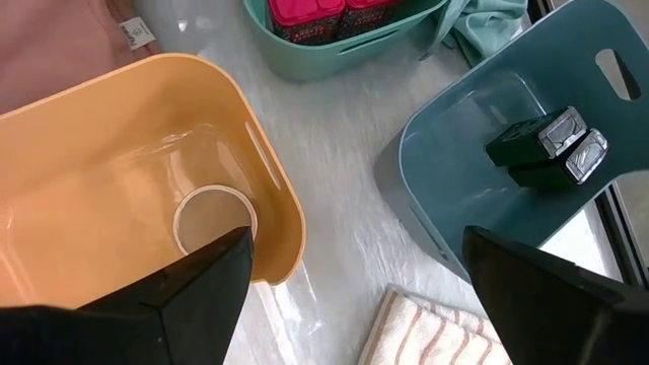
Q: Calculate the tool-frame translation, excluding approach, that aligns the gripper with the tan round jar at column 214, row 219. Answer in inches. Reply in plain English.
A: Shift 3.7 in left and 2.1 in down.
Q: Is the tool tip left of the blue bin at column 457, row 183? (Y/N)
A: Y
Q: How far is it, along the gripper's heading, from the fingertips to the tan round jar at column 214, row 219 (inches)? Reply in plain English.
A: The tan round jar at column 214, row 219: 4.7 in.
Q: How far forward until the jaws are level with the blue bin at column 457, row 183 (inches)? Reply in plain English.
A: Around 10.8 in forward.
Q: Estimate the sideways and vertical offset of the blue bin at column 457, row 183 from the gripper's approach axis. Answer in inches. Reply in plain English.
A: The gripper should go 5.7 in right and 3.2 in down.
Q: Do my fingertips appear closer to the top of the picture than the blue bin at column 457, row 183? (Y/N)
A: N.
